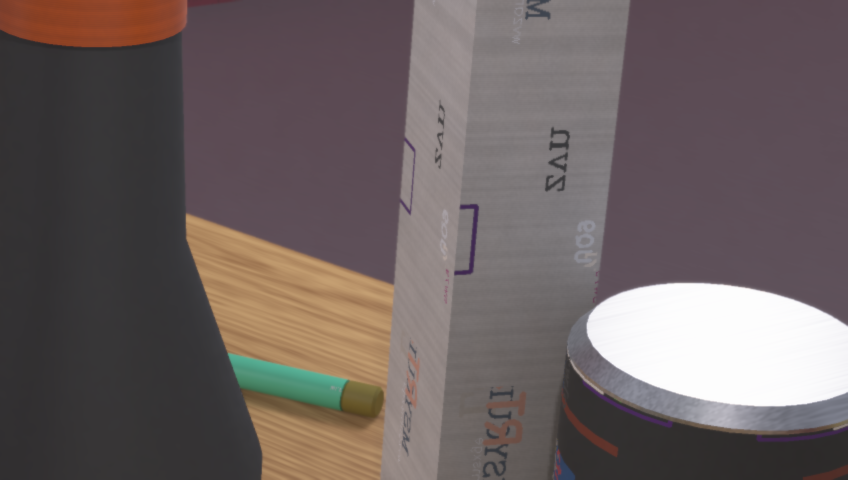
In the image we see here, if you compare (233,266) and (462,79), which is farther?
(233,266)

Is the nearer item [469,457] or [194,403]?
[194,403]

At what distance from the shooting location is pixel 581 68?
481mm

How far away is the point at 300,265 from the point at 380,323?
58 millimetres

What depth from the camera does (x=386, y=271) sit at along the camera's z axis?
2441mm

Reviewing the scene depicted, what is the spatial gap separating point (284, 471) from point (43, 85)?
0.335 m

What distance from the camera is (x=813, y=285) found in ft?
8.191

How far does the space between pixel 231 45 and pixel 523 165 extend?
2.799 m

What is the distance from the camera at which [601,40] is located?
480mm

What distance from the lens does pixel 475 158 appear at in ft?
1.583

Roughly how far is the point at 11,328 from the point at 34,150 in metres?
0.029

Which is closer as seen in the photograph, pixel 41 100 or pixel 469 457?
pixel 41 100

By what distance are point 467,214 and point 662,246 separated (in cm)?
211.3

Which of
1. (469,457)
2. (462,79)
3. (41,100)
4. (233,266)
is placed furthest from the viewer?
(233,266)

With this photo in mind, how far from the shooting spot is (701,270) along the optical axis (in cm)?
251.6

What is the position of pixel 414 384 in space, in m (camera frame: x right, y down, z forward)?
(-0.002, 0.038, 0.530)

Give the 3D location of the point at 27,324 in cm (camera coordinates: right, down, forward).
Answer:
(-6.1, 1.3, 31.4)

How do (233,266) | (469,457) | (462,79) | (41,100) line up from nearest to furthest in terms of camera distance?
(41,100), (462,79), (469,457), (233,266)

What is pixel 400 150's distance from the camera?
2.846 meters

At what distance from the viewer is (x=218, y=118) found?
2916 millimetres

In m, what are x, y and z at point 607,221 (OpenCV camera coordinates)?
(0.240, -0.024, 2.648)

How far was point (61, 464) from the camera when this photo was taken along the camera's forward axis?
1.029ft

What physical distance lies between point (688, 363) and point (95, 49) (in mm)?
199
